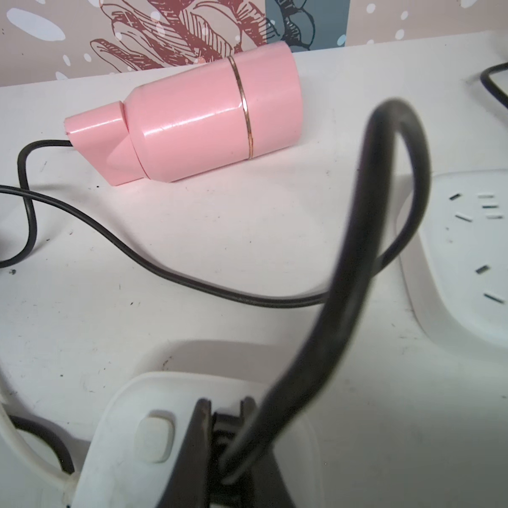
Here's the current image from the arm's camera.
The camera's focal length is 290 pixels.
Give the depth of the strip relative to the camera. 5.1 in
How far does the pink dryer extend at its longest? 6.1 in
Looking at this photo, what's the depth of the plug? 3.3 in
